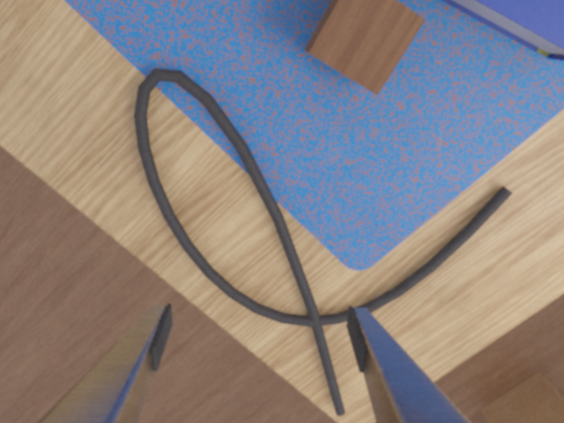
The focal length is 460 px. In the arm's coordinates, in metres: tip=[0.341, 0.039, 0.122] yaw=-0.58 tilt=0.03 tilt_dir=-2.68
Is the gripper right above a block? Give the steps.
Block: at (364, 32)
Going straight down, the gripper lands at: (265, 203)
Gap right in the image ≈ 0.040 m
Gap up in the image ≈ 0.086 m
Image right, in the arm's axes = (cos(yaw), sin(yaw)) = (cos(-0.58), sin(-0.58)) = (0.836, -0.548)
Image up, in the arm's axes = (-sin(yaw), cos(yaw)) = (0.548, 0.836)
Move = gap right × image right + gap up × image up = 0.040 × (0.836, -0.548) + 0.086 × (0.548, 0.836) = (0.081, 0.050) m
Target = tip + move = (0.341, 0.039) + (0.081, 0.050) = (0.422, 0.089) m
Distance to move = √(0.081² + 0.050²) = 0.095 m
Lined up (within 0.02 m)? 0.095 ≥ 0.02, so no
